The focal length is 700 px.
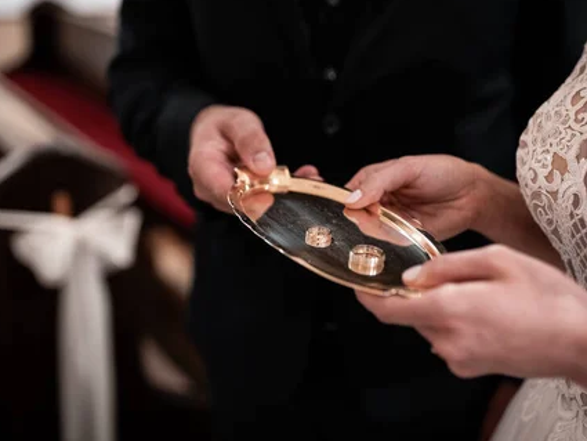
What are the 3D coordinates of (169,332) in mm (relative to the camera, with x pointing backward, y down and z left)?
(-2056, 324, 360)

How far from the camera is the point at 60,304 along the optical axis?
1.65 m

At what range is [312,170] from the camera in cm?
76

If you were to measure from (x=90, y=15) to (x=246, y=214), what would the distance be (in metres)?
3.49

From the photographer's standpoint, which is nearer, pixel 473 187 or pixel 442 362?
pixel 473 187

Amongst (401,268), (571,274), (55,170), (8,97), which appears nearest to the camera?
(401,268)

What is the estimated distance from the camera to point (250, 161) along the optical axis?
0.75 meters

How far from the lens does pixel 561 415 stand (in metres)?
0.72

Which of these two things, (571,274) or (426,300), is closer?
(426,300)

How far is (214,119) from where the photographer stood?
2.89 ft

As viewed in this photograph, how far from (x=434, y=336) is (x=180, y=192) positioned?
62 cm

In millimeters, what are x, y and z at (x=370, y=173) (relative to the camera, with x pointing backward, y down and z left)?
(-699, -47, -78)

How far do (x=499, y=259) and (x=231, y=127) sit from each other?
17.2 inches

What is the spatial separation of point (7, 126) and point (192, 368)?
0.82m

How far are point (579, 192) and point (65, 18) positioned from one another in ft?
11.5

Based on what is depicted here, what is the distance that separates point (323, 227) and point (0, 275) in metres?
1.21

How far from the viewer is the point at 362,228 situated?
65 centimetres

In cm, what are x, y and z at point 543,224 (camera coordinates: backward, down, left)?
(-67, 0, -24)

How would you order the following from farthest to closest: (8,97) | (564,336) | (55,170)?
(8,97)
(55,170)
(564,336)

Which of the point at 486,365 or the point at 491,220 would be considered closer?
the point at 486,365

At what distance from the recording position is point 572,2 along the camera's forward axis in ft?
2.68

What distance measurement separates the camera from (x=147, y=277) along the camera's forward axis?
2.13 metres

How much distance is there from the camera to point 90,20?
3523 mm
